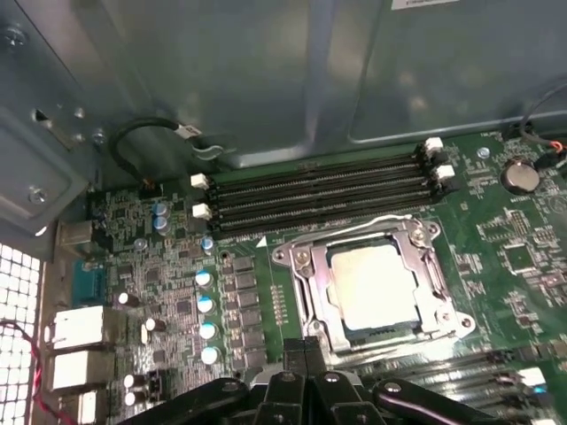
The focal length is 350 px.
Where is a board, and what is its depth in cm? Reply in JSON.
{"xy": [169, 283], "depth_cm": 20.3}
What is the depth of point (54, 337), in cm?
16.3
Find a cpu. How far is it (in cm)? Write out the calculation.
Location: (372, 285)
Edges: (364, 247), (380, 327)
Size in pixels = √((380 − 364)² + (327 − 247)²) = 82 px
True size ≈ 4.4 cm
Distance = focal length × true size / size in pixels = 350 × 4.4 / 82 = 18.8 cm
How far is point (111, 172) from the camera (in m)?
0.21
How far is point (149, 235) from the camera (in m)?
0.21
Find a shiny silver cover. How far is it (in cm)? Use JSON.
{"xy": [306, 287], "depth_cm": 19.6}
